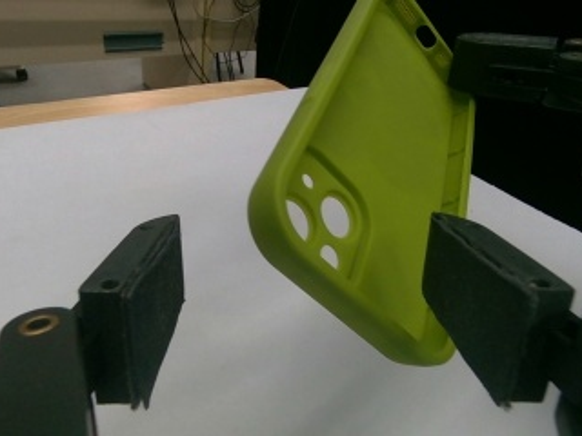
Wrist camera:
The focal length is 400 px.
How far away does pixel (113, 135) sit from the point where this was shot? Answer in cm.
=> 36.0 cm
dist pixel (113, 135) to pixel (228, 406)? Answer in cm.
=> 27.8 cm
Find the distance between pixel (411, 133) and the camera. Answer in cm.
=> 16.4 cm
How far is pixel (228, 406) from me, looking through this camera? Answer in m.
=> 0.186 m
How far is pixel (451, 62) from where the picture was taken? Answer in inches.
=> 7.7 in
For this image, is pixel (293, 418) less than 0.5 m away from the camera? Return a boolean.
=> True
